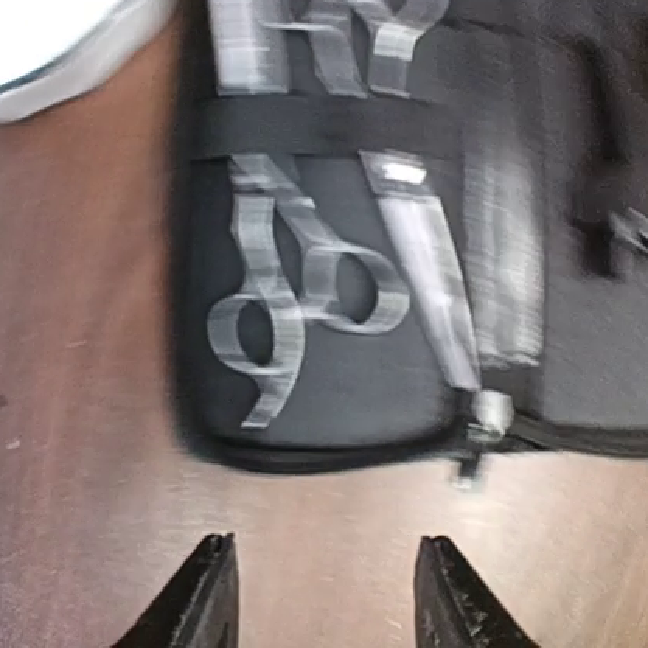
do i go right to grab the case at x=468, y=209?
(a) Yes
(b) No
a
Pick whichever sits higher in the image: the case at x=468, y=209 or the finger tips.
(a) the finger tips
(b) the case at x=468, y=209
b
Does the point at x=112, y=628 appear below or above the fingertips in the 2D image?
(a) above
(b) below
b
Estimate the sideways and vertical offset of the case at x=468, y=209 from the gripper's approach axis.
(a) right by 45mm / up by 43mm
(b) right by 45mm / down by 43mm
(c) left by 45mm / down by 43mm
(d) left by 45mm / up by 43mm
a
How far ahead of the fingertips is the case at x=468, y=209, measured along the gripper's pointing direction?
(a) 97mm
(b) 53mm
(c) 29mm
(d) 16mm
a
